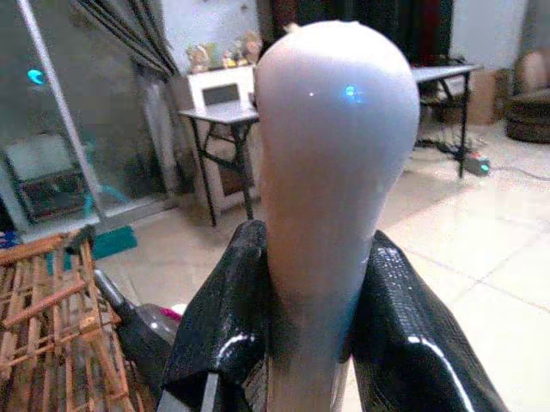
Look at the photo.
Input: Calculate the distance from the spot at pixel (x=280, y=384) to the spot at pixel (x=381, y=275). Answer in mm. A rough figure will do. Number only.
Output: 38
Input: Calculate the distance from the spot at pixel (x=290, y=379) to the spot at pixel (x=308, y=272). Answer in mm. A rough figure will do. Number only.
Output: 35
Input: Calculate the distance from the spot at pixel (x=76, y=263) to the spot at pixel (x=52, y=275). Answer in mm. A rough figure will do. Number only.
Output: 63
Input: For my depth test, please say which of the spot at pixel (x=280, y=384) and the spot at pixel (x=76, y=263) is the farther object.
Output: spot at pixel (x=76, y=263)
